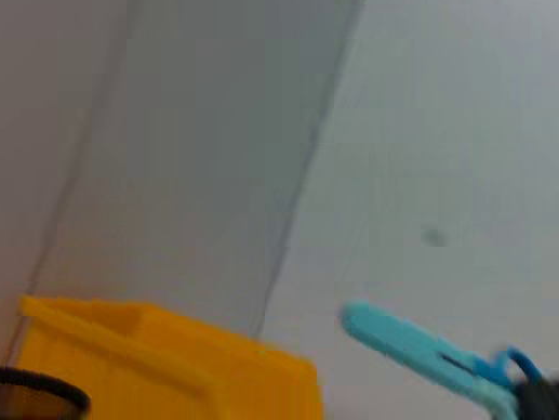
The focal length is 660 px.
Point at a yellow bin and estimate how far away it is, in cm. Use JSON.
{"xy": [145, 361], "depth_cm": 44.0}
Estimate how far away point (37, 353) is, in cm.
48.3
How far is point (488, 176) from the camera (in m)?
0.821
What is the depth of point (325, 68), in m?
0.894
